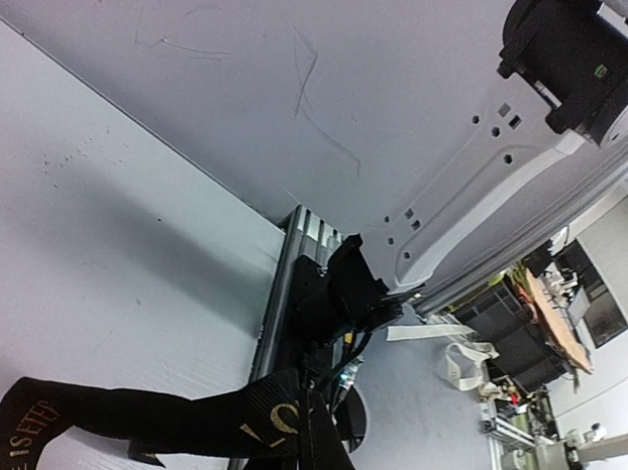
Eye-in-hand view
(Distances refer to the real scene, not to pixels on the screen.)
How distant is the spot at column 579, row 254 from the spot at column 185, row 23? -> 5791 mm
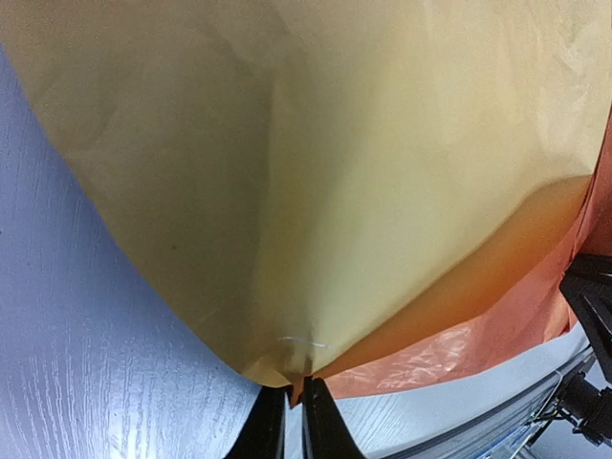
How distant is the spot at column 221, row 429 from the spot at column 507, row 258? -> 137 mm
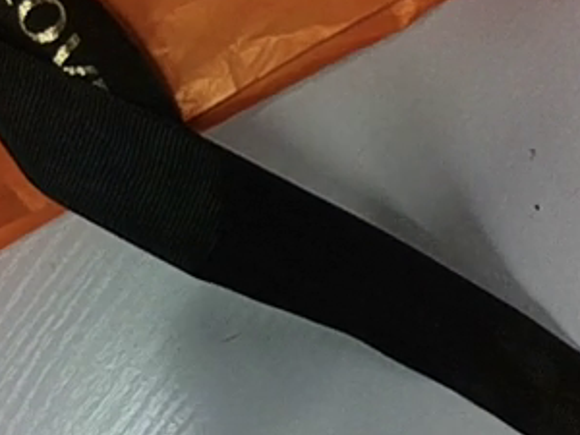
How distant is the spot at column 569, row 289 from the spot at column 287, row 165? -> 75 mm
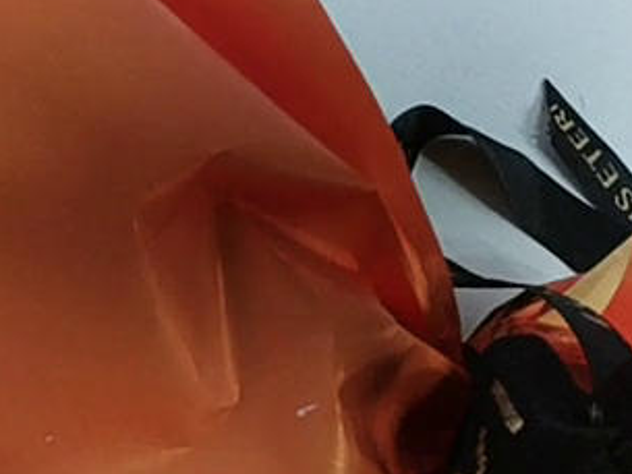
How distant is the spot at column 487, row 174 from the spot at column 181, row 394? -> 158 mm
